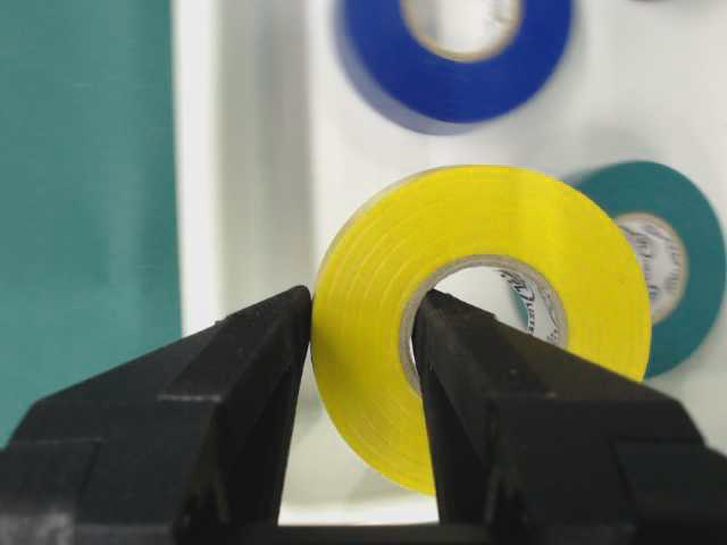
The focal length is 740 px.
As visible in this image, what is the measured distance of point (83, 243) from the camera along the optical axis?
0.711 ft

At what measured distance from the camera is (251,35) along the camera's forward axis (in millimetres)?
223

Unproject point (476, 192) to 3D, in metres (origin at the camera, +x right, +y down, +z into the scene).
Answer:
(0.022, -0.017, 0.140)

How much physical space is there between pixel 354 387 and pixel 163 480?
0.068 meters

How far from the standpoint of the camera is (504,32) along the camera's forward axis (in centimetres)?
22.7

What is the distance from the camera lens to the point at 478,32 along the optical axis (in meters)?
0.240

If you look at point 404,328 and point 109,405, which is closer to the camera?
point 109,405

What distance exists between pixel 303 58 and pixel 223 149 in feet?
0.189

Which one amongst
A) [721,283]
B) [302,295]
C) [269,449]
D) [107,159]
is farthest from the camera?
[721,283]

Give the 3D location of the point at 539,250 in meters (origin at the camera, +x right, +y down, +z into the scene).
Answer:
(0.035, -0.006, 0.143)

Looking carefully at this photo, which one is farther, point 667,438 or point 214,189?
point 214,189

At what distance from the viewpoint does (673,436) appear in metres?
0.079

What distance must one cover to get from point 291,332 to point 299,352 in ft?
0.043

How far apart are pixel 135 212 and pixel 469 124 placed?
104mm

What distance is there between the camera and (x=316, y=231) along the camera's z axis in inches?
9.09

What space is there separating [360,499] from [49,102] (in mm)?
151

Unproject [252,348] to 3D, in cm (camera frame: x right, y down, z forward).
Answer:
(-1.6, 1.0, 11.0)

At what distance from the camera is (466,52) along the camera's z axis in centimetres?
22.2

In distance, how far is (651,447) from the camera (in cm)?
7.8

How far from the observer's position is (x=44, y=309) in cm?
21.4

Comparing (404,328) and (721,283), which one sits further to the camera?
(721,283)

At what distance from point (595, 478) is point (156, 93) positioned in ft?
0.606

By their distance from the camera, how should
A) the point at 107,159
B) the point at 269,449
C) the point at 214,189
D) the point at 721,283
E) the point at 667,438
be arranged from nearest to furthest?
the point at 667,438 → the point at 269,449 → the point at 214,189 → the point at 107,159 → the point at 721,283
